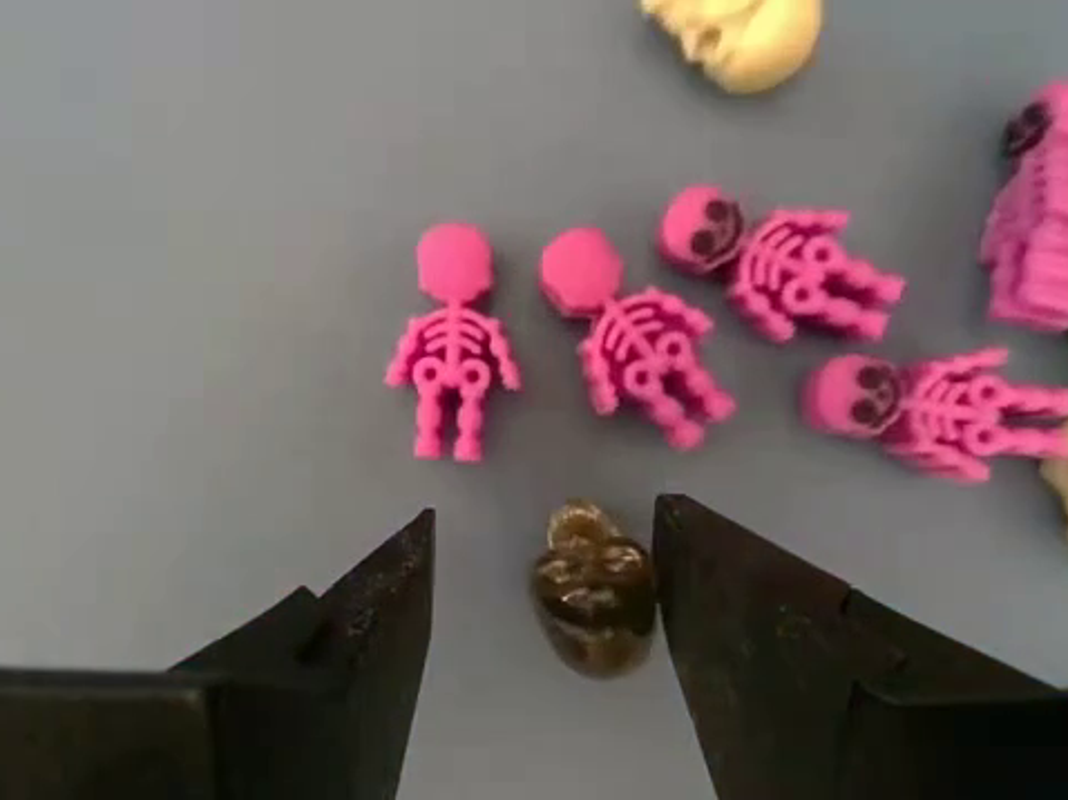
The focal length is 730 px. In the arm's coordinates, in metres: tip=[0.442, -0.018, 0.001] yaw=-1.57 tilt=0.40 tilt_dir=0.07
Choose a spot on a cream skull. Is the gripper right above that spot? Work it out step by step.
Cream skull: pixel (736, 36)
Spot straight below the gripper: (526, 530)
Gap right in the picture ≈ 0.028 m
Gap up in the picture ≈ 0.070 m
Picture right, in the arm's axes = (cos(yaw), sin(yaw)) = (cos(-1.57), sin(-1.57)) = (0.001, -1.000)
Picture up, in the arm's axes = (-sin(yaw), cos(yaw)) = (1.000, 0.001)
Move = gap right · picture right + gap up · picture up = 0.028 · (0.001, -1.000) + 0.070 · (1.000, 0.001) = (0.070, -0.028) m
New position = tip + move = (0.442, -0.018) + (0.070, -0.028) = (0.512, -0.046) m
Distance to move = √(0.070² + (-0.028)²) = 0.075 m
Lined up (within 0.02 m)? 0.075 ≥ 0.02, so no
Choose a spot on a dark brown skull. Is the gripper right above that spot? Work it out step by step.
Dark brown skull: pixel (590, 588)
Spot straight below the gripper: (526, 530)
Gap right in the picture ≈ 0.008 m
Gap up in the picture ≈ -0.006 m
Picture right, in the arm's axes = (cos(yaw), sin(yaw)) = (cos(-1.57), sin(-1.57)) = (0.001, -1.000)
Picture up, in the arm's axes = (-sin(yaw), cos(yaw)) = (1.000, 0.001)
Move = gap right · picture right + gap up · picture up = 0.008 · (0.001, -1.000) + (-0.006) · (1.000, 0.001) = (-0.006, -0.008) m
New position = tip + move = (0.442, -0.018) + (-0.006, -0.008) = (0.436, -0.026) m
Distance to move = √((-0.006)² + (-0.008)²) = 0.010 m
Lined up (within 0.02 m)? 0.010 < 0.02, so yes
